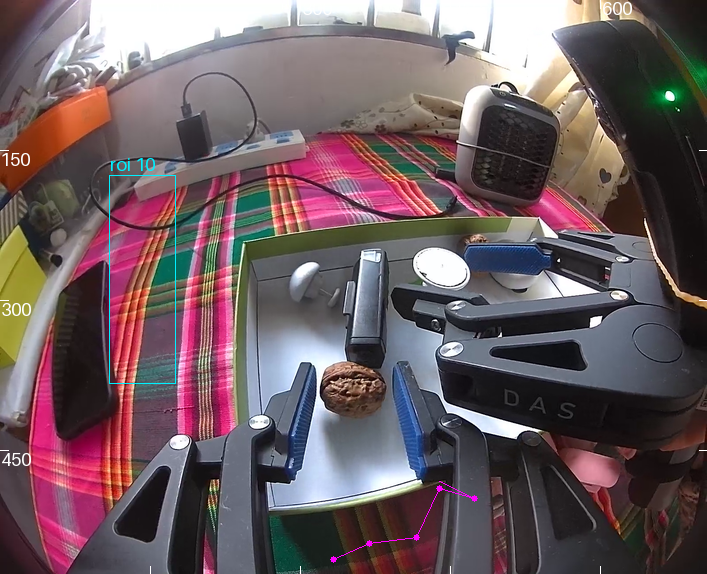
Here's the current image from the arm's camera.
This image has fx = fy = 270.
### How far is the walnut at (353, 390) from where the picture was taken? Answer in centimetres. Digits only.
10.9

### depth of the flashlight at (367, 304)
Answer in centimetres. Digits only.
13.6

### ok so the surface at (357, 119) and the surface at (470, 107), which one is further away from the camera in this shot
surface at (357, 119)

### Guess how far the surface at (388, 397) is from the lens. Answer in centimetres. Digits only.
13.2

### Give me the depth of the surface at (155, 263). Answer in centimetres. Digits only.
19.4

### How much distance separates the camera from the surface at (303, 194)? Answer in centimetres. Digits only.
25.6

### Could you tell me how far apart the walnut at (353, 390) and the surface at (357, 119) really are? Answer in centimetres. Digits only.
45.9

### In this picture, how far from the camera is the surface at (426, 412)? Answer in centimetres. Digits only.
8.3

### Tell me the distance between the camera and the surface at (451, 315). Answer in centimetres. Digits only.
9.2

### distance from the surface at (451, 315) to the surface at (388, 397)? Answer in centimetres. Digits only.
6.1

